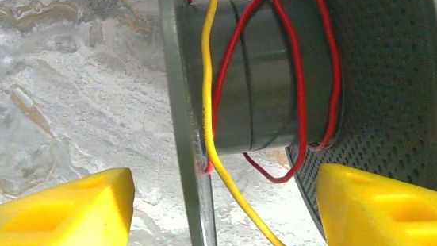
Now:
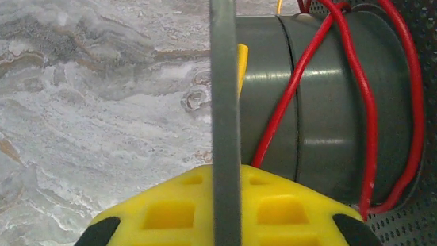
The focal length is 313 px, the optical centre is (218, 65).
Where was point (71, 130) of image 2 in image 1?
[109, 103]
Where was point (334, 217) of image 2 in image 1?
on the gripper
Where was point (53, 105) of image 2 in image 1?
[88, 71]
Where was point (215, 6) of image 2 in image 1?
moved
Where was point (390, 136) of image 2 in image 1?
moved
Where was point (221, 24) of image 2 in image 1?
moved
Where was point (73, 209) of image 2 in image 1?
hidden
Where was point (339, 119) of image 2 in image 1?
moved
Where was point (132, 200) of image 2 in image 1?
on the gripper
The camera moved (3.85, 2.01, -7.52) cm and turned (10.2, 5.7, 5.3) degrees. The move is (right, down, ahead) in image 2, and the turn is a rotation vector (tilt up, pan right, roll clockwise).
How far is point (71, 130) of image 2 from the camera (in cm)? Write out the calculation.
Same point in image 1: (109, 103)
Lens distortion: small
With the camera's turn undone = (109, 103) rotated by (-10.2, -5.7, -5.3) degrees = (74, 177)
Shift in y = 177 - 130 = 47 px
Pixels from centre = 177 - 65 = 112 px
Depth = (focal length × move down - pixels from centre × move ahead) / shift = (313 × 2.01 - 112 × (-7.52)) / 47 = (629.13 - (-842.24)) / 47 = 1471.37 / 47 = 31.3 cm
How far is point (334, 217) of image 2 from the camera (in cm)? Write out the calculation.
Same point in image 1: it moves with the camera, so can't triangulate
Depth ≈ 6.2 cm
